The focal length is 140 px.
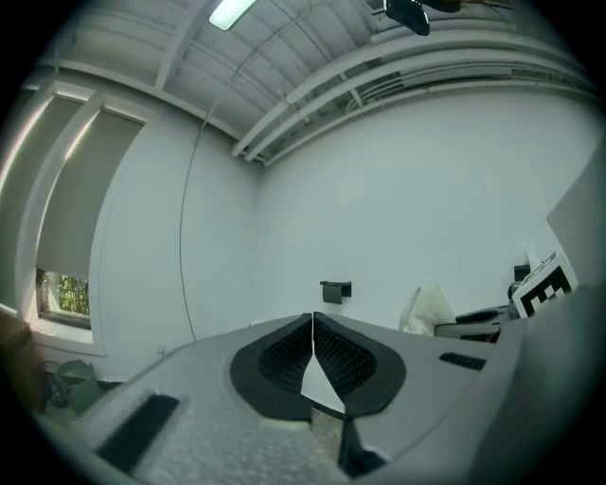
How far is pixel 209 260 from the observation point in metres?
1.211

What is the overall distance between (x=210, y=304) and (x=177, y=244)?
627mm

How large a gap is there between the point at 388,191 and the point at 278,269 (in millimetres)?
1063

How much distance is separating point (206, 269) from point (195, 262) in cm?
12.3

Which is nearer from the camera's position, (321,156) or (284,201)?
(321,156)

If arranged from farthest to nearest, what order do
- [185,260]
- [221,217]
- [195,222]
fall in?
[221,217]
[195,222]
[185,260]

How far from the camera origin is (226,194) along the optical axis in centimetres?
141.1

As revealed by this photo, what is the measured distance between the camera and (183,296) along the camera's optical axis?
3.218ft

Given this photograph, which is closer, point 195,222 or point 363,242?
point 363,242

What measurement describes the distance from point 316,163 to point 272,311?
143.3 cm

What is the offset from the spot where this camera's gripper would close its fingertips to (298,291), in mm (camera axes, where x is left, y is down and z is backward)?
(72, 332, -981)

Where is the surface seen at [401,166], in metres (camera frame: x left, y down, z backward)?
(-0.615, -0.500, -0.772)

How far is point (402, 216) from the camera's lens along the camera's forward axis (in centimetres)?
73.7

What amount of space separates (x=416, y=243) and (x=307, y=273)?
29.66 inches

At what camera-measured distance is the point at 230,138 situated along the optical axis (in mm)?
1468

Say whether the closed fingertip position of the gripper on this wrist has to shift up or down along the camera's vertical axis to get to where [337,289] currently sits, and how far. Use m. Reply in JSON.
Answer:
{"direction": "down", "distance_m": 0.223}

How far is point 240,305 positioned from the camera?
1.349 metres

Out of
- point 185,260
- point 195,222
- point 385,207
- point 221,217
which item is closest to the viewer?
point 385,207

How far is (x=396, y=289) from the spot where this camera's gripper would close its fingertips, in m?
0.790

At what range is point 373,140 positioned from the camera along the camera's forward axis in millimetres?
916

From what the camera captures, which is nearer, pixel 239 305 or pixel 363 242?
pixel 363 242

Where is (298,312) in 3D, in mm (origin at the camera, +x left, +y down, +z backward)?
(64, 549, -1057)

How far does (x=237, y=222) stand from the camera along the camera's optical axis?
1474mm

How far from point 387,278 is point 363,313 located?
0.253 m

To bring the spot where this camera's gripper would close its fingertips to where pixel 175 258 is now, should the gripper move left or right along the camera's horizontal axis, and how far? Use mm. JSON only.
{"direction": "left", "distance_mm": 1148}

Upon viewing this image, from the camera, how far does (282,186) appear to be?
146.1 centimetres

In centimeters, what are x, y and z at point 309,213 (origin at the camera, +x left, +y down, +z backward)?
(-1.9, -24.0, -117.0)
